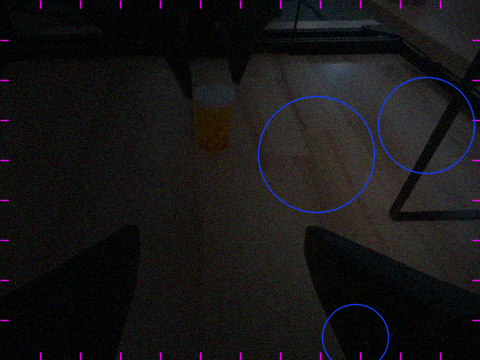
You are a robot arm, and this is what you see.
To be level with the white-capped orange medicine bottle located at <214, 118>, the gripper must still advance 10.3 in.
